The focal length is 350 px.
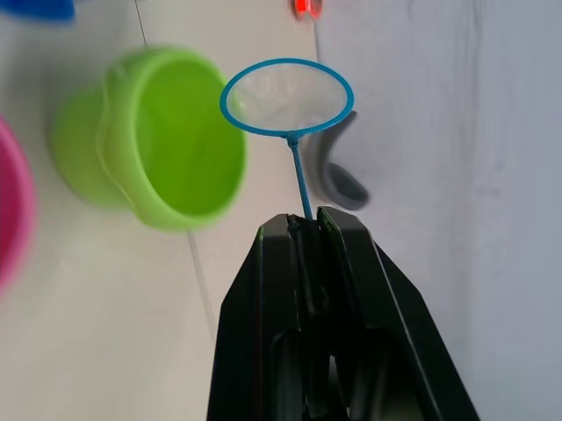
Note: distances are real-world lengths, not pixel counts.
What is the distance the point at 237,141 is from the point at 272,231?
7.19 inches

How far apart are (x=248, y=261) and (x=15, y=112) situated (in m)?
0.204

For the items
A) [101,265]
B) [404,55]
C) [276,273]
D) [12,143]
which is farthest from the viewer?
[404,55]

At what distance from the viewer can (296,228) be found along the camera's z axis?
0.080 m

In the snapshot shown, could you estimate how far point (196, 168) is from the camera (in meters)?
0.262

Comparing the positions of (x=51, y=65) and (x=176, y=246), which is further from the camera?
(x=176, y=246)

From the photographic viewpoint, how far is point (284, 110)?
18.3 cm

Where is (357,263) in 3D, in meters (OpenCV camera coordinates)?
(0.015, 0.011, 0.065)

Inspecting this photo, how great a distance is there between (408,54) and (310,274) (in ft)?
1.991

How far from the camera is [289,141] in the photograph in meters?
0.184

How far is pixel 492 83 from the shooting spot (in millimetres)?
535

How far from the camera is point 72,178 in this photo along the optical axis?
0.703 feet

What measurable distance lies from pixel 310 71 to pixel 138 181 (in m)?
0.115

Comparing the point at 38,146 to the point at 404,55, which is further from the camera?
the point at 404,55

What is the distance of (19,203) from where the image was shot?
0.513 feet

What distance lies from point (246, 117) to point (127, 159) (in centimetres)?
6.5

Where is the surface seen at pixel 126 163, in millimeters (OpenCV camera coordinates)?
(-79, -22, 174)

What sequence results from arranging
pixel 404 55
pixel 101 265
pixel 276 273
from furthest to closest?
1. pixel 404 55
2. pixel 101 265
3. pixel 276 273

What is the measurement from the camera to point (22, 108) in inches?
7.81

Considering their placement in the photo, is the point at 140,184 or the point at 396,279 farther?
the point at 140,184

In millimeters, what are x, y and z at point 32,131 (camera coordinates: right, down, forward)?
(-148, -46, 202)

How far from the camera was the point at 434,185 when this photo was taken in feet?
1.999

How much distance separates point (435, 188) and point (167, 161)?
50.2 cm
